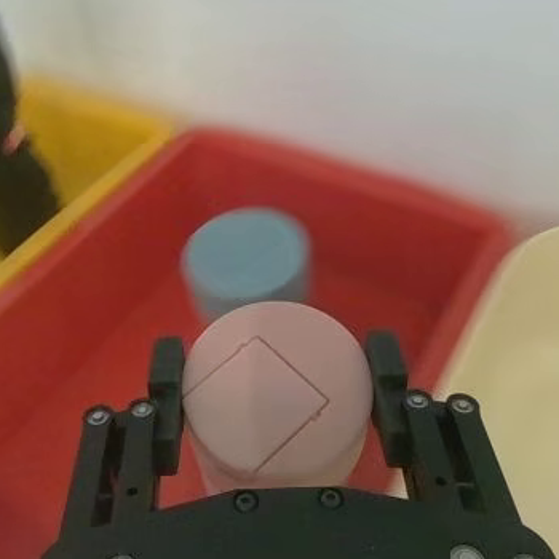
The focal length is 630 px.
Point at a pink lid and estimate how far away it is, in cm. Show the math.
Pixel: (270, 396)
Edges: (184, 400), (372, 389)
Size in the image = sqrt((372 - 184)**2 + (400 - 389)**2) = 188 px
True size ~ 4.7 cm
Distance = focal length * true size / size in the image = 630 * 4.7 / 188 = 15.8 cm
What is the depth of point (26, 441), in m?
0.315
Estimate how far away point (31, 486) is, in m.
0.299
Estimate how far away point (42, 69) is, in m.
0.493
